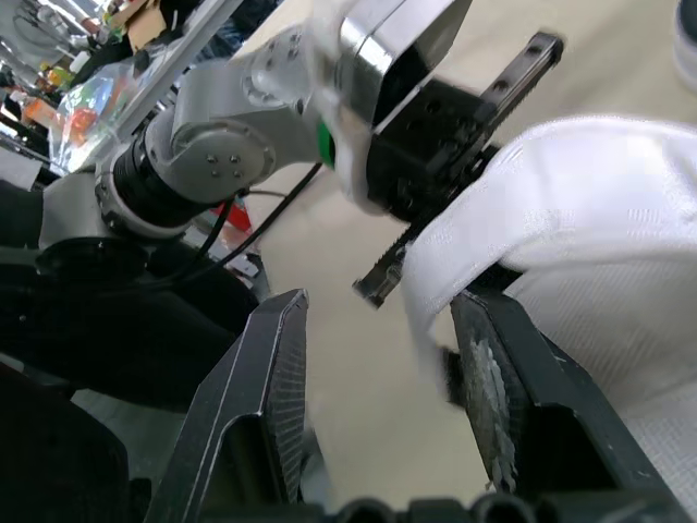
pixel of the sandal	No sandal in view
the white strap near column 565, row 207 depth value (cm)	8.5
